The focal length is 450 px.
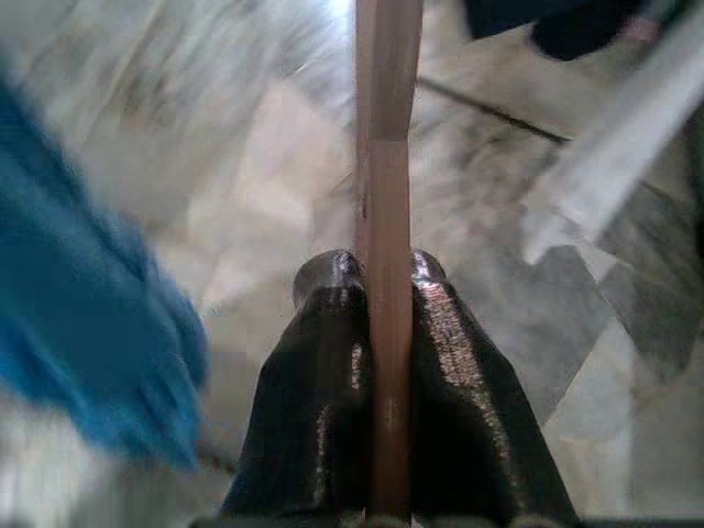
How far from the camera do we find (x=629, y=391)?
2.900 feet

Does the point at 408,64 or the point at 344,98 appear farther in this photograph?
the point at 344,98

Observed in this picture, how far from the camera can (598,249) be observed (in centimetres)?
102.8

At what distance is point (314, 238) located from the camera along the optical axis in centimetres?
88.8

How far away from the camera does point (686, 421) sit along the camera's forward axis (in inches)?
34.63

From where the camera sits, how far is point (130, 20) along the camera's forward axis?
1066mm

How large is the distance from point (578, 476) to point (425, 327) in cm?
92.4

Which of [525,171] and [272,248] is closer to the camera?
[272,248]

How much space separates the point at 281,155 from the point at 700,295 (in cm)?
100.8

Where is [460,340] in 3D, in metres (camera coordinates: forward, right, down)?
(0.063, 0.015, 0.012)

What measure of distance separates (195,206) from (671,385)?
1026 millimetres

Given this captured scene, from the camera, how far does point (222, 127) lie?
37.99 inches

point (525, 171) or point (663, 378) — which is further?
point (525, 171)

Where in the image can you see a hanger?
[386,153]

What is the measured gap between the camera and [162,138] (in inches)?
36.33

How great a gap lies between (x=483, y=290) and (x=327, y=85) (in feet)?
2.031

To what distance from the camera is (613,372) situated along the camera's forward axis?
894mm

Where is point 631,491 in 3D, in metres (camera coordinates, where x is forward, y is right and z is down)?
(0.812, 0.512, 0.428)
